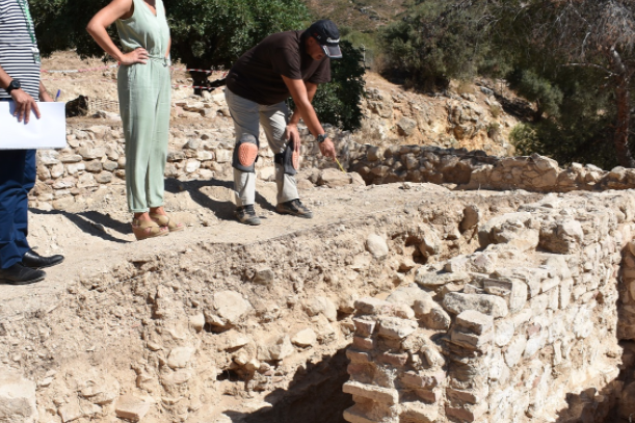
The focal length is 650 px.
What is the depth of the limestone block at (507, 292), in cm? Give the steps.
Opposite edges: (483, 288), (527, 288)
Actual size ≈ 24.2 cm
Apparent size = 527 - 483 = 44 px
Distance = focal length · actual size / apparent size = 650 · 24.2 / 44 = 357.5 cm
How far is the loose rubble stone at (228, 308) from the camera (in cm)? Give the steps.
Opposite edges: (207, 312), (248, 311)
Actual size ≈ 28.4 cm
Apparent size = √((248 - 207)² + (312 - 311)²) = 41 px
Distance = focal length · actual size / apparent size = 650 · 28.4 / 41 = 450.2 cm
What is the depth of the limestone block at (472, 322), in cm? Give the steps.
Opposite edges: (456, 316), (492, 327)
Actual size ≈ 19.5 cm
Apparent size = √((492 - 456)² + (327 - 316)²) = 38 px
Distance = focal length · actual size / apparent size = 650 · 19.5 / 38 = 333.6 cm
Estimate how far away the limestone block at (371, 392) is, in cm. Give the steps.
Opposite edges: (342, 387), (399, 398)
Actual size ≈ 30.7 cm
Apparent size = √((399 - 342)² + (398 - 387)²) = 58 px
Distance = focal length · actual size / apparent size = 650 · 30.7 / 58 = 344.1 cm
